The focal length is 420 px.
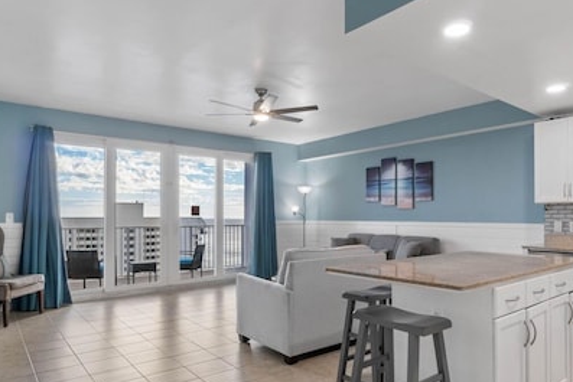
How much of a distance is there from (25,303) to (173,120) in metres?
3.15

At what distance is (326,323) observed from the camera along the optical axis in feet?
11.8

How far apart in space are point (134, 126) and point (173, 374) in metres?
4.53

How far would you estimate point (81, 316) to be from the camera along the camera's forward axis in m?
5.38

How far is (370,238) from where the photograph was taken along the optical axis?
22.8ft

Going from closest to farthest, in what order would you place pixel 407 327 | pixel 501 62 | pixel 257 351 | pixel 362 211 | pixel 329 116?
pixel 407 327, pixel 501 62, pixel 257 351, pixel 329 116, pixel 362 211

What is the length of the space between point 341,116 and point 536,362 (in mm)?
4587

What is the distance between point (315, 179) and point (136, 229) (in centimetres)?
346

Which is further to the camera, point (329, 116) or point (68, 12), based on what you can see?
point (329, 116)

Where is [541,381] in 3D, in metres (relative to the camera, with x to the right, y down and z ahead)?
(1.49, 1.11, 2.21)

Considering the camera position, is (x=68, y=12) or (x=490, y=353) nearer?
(x=490, y=353)

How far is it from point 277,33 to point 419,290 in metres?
2.34

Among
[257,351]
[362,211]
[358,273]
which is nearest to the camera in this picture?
[358,273]

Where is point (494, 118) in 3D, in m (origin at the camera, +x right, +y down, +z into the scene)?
(2.65, -0.92, 5.08)

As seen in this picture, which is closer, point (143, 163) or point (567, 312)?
point (567, 312)

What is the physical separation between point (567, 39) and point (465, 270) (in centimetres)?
175

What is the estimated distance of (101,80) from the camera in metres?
4.88

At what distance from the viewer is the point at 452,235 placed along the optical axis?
5.85 m

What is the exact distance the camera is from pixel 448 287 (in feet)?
5.85

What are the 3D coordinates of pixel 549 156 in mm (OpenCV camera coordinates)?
(2871, -379, 4260)

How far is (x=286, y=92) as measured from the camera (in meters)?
5.11

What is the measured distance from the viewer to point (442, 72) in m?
3.32

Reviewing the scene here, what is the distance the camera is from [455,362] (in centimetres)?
205
